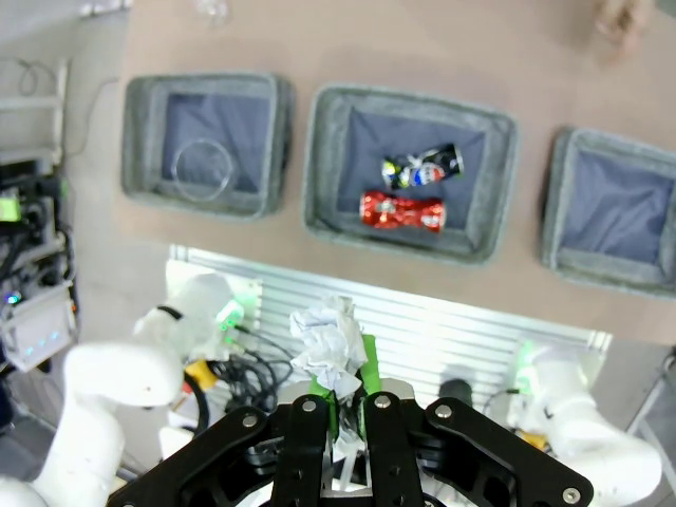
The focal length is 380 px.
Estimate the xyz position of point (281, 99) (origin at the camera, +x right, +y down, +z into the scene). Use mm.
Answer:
(-80, -237, 526)

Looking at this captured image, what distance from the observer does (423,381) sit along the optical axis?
841 millimetres

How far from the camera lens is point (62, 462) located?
1.314ft

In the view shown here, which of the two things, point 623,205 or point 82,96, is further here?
point 82,96

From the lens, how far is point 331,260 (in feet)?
2.12

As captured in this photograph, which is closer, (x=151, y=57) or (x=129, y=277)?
(x=151, y=57)

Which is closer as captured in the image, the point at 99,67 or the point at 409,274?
the point at 409,274

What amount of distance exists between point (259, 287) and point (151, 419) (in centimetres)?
200.3

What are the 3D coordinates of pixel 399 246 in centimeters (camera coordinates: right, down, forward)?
(9.4, -2.4, 56.7)

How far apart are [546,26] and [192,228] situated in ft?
2.31

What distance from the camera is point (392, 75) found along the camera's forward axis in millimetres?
535

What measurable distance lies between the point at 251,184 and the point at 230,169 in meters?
0.05

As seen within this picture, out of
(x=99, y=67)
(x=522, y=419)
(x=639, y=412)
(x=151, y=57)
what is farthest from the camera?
(x=99, y=67)

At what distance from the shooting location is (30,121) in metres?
1.66

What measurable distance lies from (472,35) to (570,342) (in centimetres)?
65.8

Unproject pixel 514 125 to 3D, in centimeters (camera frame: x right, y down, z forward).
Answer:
(23.8, -18.3, 45.4)

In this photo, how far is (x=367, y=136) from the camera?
1.857ft

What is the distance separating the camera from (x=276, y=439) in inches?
3.90

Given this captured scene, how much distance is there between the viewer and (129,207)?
702mm

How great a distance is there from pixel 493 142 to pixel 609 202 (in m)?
0.22

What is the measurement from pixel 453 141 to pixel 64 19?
8.003ft

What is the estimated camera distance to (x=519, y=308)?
0.60 meters

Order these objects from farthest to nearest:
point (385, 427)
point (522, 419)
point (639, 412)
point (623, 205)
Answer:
point (639, 412) → point (522, 419) → point (623, 205) → point (385, 427)
